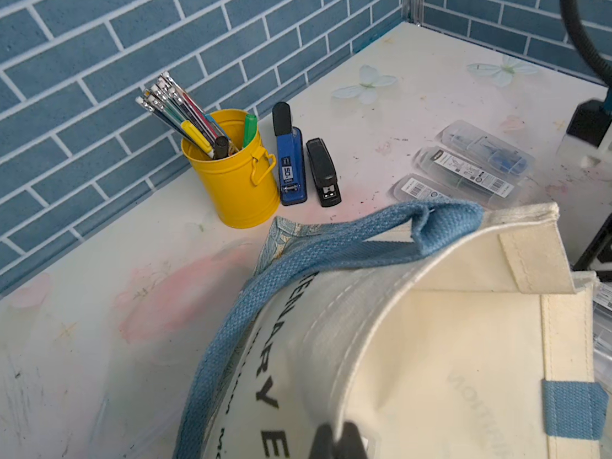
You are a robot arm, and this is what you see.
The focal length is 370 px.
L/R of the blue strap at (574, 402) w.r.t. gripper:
right
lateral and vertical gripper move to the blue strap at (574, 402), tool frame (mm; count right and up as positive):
(143, -103)
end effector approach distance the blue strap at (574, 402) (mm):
88
